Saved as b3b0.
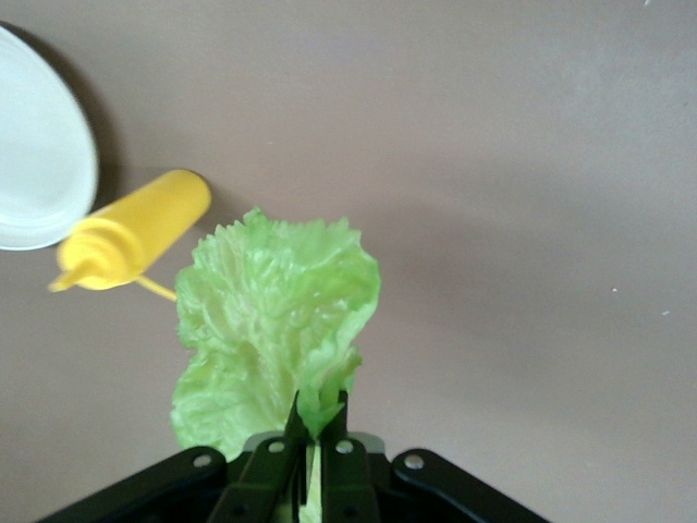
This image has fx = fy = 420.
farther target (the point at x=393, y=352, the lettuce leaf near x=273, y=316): The point at x=393, y=352
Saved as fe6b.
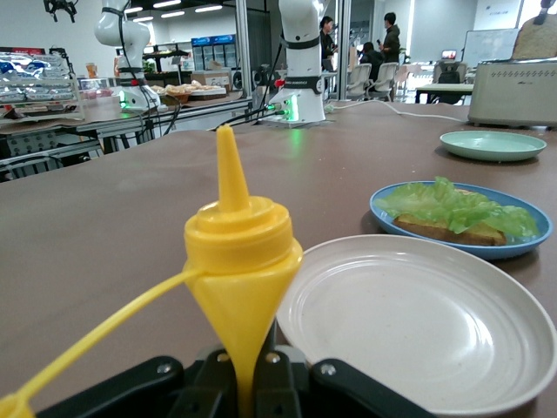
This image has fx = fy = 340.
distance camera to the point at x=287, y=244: 4.4 inches
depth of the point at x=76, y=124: 53.6 inches
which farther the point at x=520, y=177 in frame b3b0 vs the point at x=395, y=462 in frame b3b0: The point at x=520, y=177 in frame b3b0
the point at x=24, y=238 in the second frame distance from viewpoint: 16.9 inches
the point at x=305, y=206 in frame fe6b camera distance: 19.4 inches
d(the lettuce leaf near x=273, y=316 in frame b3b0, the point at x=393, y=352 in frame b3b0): 13.0 inches
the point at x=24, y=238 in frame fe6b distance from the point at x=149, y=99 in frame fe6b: 54.3 inches
